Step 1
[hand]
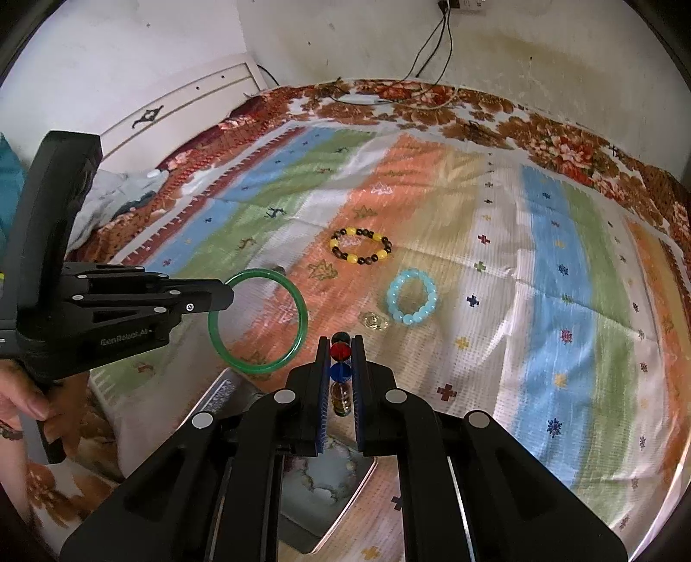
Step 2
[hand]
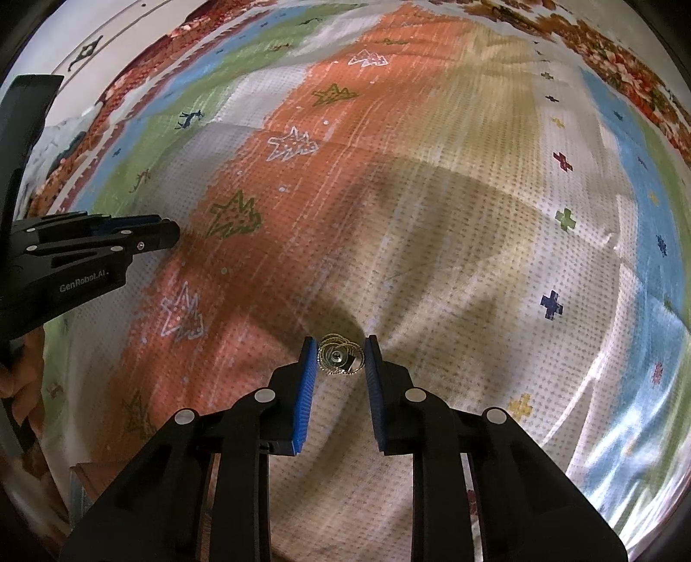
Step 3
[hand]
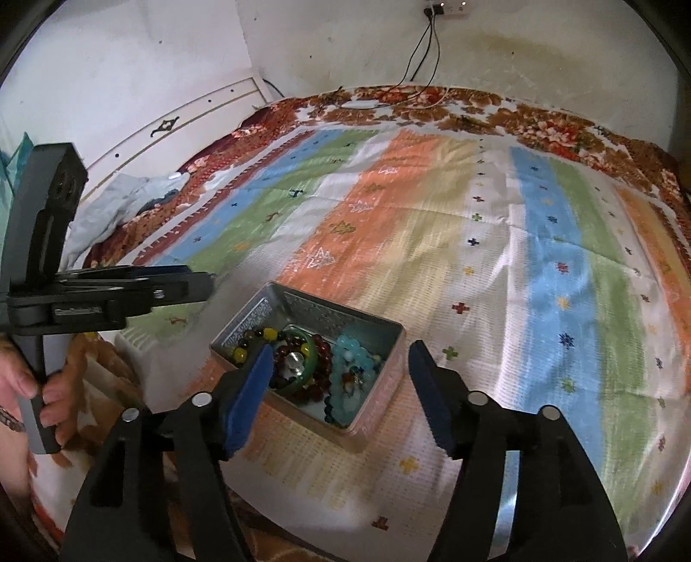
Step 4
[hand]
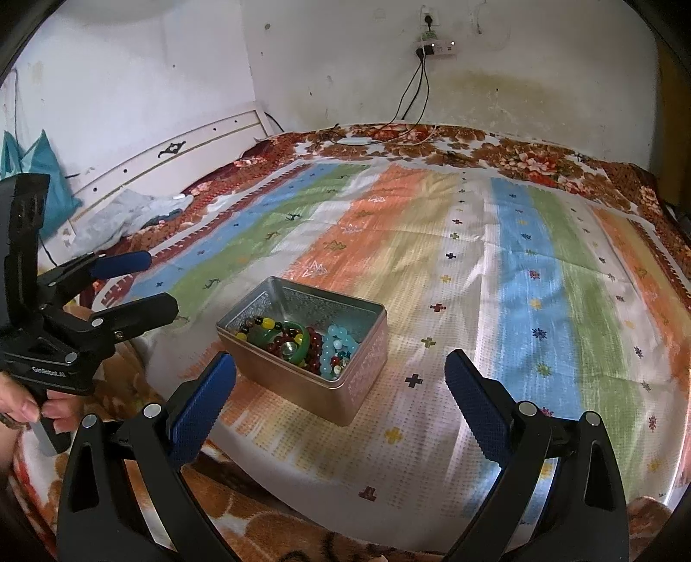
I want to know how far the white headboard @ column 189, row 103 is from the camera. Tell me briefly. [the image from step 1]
Close to 0.742 m.
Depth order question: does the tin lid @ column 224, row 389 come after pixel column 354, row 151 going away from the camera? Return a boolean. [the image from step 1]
False
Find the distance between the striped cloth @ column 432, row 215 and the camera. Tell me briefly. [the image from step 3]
I'd estimate 0.383 m.
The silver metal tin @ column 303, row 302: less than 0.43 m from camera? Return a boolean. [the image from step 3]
True
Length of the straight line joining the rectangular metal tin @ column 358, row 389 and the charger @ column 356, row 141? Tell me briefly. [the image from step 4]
Looks like 1.064 m.
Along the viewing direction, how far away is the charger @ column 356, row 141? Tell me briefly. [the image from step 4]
Around 1.013 m.
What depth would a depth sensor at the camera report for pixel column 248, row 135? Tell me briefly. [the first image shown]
Its depth is about 0.715 m.
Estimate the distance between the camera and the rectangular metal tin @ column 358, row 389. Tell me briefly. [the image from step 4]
Roughly 0.199 m from the viewpoint.
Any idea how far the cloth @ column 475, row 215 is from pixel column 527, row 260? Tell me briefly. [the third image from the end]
Looks like 0.038 m.
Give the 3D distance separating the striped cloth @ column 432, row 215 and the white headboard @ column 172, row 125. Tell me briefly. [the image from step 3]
I'd say 1.052 m.
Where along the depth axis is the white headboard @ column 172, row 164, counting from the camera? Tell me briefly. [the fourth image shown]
It's 0.852 m away.
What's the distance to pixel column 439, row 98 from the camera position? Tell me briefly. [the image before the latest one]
Its depth is about 0.780 m.
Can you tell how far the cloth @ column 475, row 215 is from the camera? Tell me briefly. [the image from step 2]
The camera is 0.130 m from the cloth @ column 475, row 215.
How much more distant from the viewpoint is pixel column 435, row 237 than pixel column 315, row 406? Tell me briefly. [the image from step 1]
0.283 m farther.
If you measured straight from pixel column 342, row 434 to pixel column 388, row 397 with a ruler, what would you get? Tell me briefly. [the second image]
Just about 0.049 m.
